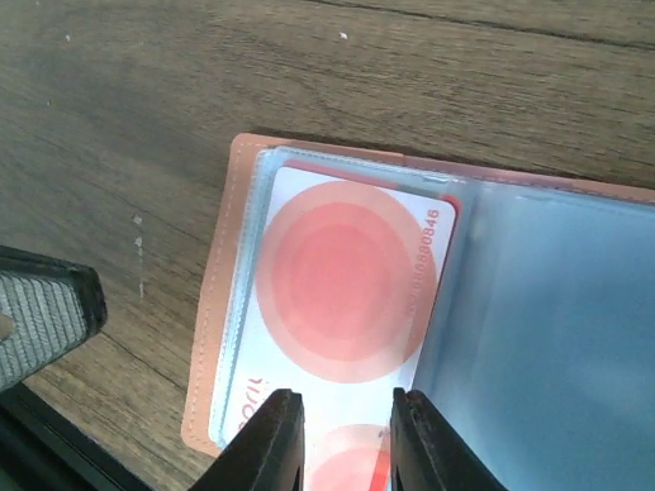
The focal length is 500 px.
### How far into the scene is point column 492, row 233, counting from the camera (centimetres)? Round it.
Somewhere near 11 cm.

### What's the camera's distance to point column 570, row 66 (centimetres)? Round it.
It's 12 cm away.

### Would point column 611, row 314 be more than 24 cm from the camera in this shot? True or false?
false

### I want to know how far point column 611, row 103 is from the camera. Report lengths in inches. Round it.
Its depth is about 4 in.

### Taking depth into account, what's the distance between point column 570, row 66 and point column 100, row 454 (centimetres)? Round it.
Roughly 21 cm.

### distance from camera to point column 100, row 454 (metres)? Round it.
Roughly 0.20 m from the viewpoint.

